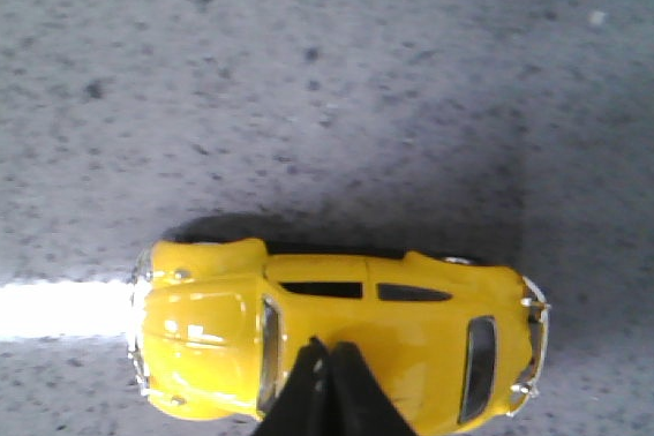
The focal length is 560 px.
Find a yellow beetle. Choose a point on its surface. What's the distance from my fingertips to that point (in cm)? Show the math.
Where the fingertips would meet: at (336, 388), depth ≈ 11.7 cm
Yellow beetle: at (448, 330), depth ≈ 13.1 cm
Ahead = object depth − fingertip depth = 13.1 − 11.7 = 1.4 cm
Right of the fingertips ≈ 2.6 cm
Down from the fingertips ≈ -1.0 cm
Straight-line distance = √(ahead² + right² + down²) = √(1.4² + 2.6² + (-1.0)²) = 3.1 cm
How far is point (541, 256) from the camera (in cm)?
16.7
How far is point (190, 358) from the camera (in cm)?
13.2
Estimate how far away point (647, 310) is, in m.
0.17
